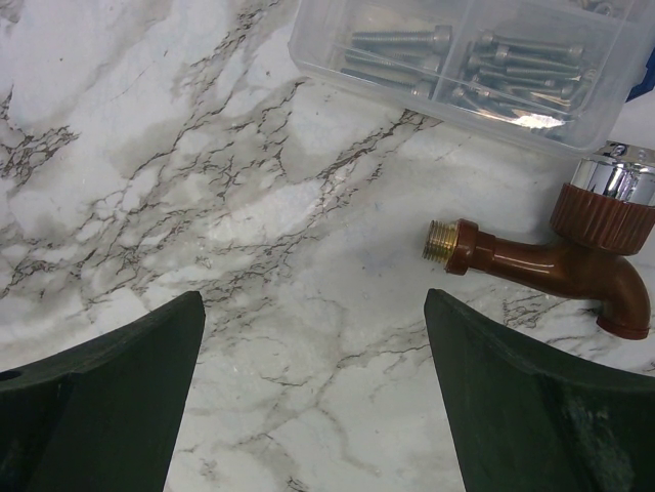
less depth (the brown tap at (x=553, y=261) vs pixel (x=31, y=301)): The brown tap at (x=553, y=261)
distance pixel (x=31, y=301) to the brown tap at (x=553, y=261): 33 centimeters
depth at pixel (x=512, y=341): 9 centimeters
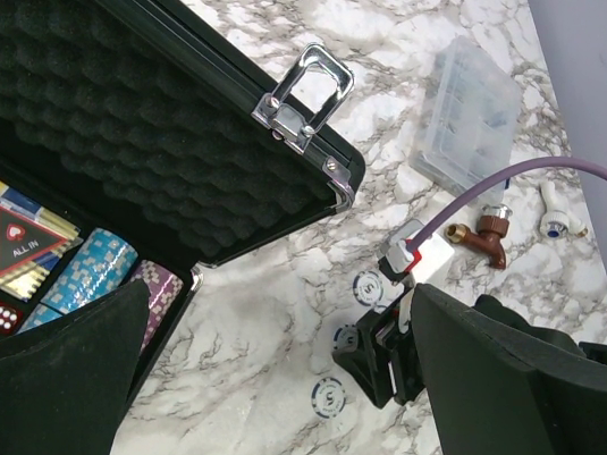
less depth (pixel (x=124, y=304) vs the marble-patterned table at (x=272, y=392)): Pixel (x=124, y=304)
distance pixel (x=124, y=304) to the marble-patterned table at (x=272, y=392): 33 centimeters
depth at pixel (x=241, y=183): 26 centimeters
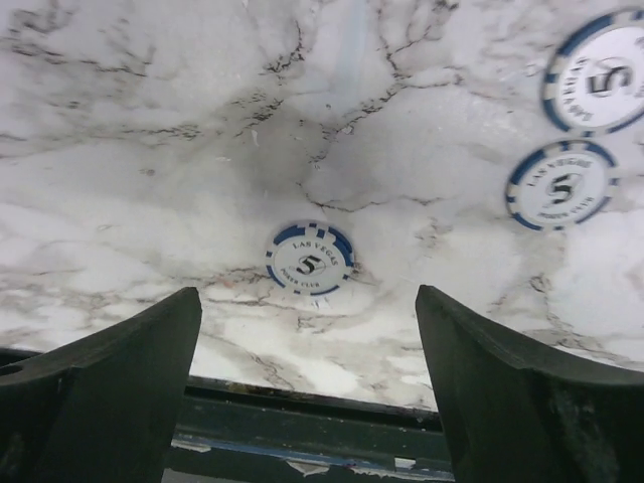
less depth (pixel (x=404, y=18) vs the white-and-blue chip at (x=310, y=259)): Pixel (x=404, y=18)
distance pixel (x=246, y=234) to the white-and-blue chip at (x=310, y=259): 3 centimeters
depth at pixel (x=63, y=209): 18 centimeters
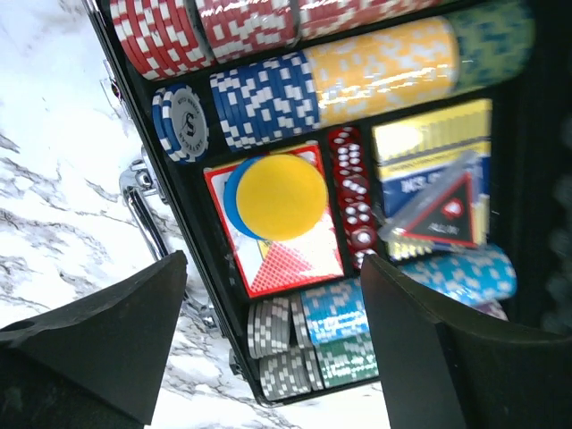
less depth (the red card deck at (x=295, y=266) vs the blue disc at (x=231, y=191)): The blue disc
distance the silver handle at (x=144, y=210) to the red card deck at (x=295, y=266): 10 centimeters
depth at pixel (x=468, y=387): 6 centimeters
